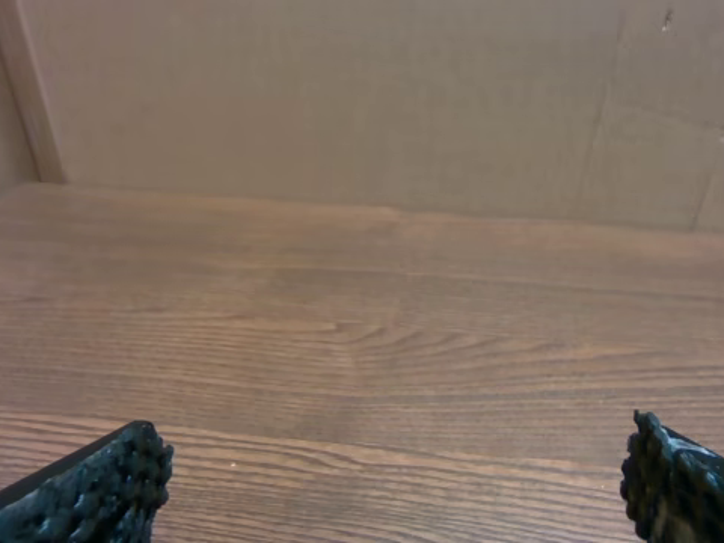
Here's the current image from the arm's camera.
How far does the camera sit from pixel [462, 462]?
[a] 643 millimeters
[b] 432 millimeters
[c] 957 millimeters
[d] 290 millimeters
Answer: d
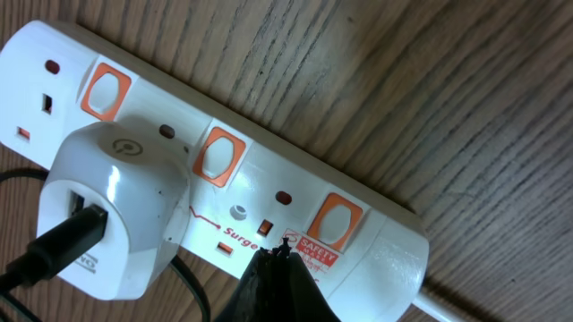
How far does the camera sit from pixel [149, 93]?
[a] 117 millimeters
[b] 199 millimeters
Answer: a
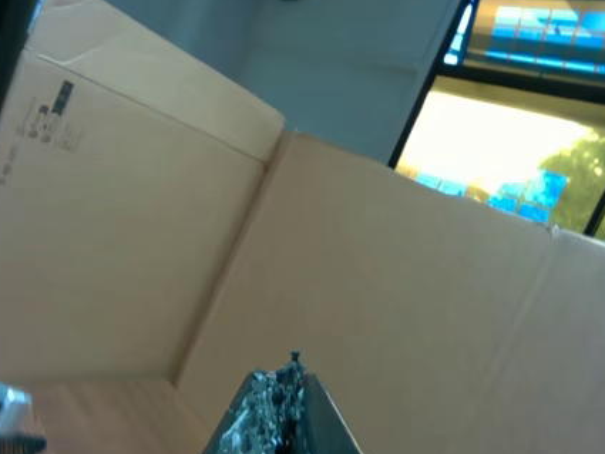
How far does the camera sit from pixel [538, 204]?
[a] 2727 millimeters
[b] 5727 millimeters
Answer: a
